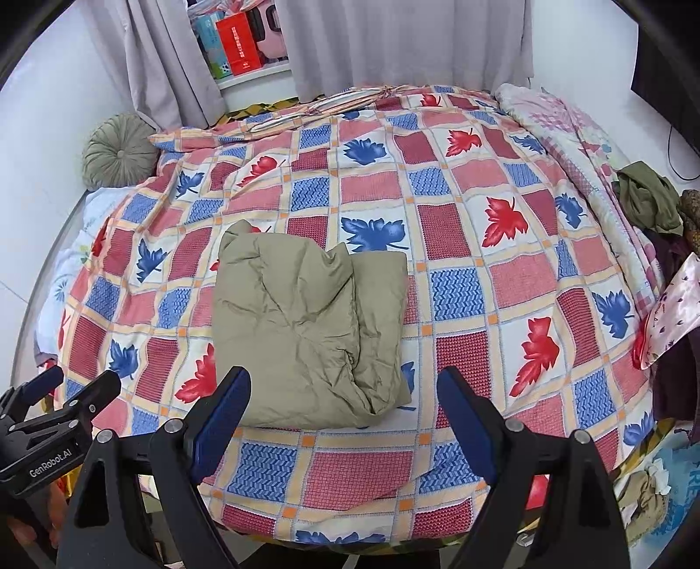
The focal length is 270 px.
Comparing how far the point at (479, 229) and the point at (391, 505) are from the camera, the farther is the point at (479, 229).
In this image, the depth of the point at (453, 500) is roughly 0.28 metres.
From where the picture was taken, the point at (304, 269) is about 0.36 metres away.
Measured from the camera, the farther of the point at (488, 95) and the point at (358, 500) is the point at (488, 95).
